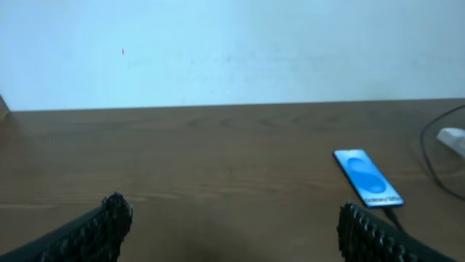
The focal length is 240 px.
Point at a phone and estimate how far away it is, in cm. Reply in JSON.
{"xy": [378, 195], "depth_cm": 44.3}
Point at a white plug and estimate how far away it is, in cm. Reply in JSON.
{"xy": [451, 135], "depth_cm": 57.0}
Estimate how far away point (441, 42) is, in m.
0.712
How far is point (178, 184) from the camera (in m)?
0.459
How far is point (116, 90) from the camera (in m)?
0.651
